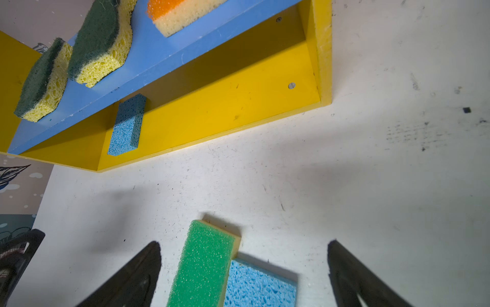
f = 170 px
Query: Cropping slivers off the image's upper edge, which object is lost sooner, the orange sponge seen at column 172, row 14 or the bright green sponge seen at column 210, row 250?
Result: The orange sponge.
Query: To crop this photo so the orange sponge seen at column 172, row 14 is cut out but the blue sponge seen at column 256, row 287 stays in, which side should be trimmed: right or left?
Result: Left.
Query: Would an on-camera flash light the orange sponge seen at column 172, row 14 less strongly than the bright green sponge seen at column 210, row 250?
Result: No.
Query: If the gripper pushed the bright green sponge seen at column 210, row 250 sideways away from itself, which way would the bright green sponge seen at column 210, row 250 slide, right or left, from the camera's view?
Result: Left.
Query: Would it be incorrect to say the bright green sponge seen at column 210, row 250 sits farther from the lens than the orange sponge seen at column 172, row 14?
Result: No.
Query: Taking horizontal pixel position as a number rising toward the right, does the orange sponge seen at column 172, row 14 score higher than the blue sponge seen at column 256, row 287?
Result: No.
